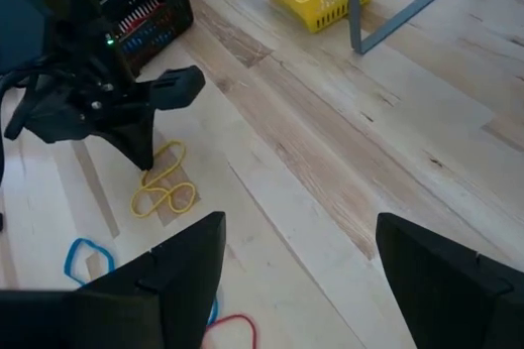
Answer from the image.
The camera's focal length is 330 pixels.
[INFO] the black basket at column 152, row 29 horizontal side vs hand: left
[INFO] the yellow basket at column 318, row 2 side-to-side offset from the gripper axis (centimetres): 4.1 to the right
[INFO] the black basket at column 152, row 29 approach depth from the jaw tips (centimetres): 37.6
